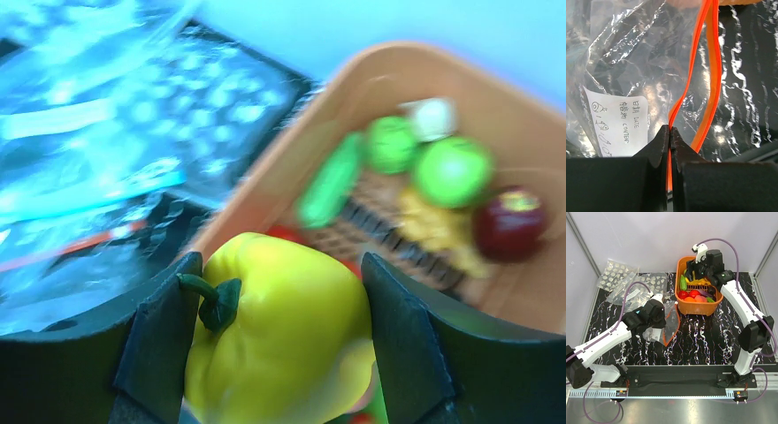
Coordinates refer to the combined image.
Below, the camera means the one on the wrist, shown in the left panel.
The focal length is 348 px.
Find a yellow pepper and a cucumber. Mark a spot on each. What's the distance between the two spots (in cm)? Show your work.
Yellow pepper: pixel (283, 340), depth ≈ 10.6 cm
Cucumber: pixel (332, 181), depth ≈ 40.7 cm
Offset in the image plane ≈ 9.5 cm
Depth offset = 40.7 - 10.6 = 30.1 cm
Distance = √(offset in the image plane² + depth offset²) = √(9.5² + 30.1²) = 31.6 cm
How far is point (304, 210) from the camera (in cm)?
40.3
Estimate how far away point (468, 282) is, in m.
0.396
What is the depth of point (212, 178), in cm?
46.6
